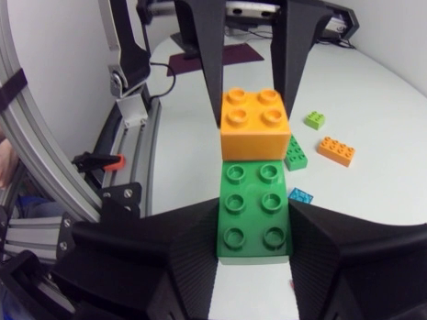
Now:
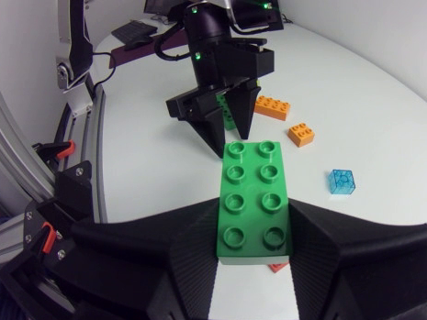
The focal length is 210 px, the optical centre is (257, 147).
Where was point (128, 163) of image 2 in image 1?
[180, 189]
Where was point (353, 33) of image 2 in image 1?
[416, 68]
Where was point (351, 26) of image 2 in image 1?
[414, 59]
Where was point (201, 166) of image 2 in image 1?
hidden
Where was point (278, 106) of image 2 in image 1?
[343, 150]
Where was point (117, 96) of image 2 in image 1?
[173, 110]
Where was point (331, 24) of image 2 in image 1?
[394, 55]
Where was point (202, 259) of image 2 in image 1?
on the gripper
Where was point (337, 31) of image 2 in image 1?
[400, 64]
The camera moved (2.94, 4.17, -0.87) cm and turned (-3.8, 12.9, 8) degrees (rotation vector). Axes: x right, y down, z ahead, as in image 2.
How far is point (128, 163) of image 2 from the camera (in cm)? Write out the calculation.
Match in image 1: (180, 189)
Lens distortion: too large to triangulate
Depth by eye ≈ 29.2 cm
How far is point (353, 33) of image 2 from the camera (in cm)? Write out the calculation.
Match in image 1: (416, 68)
Lens distortion: too large to triangulate
Depth by eye ≈ 69.8 cm
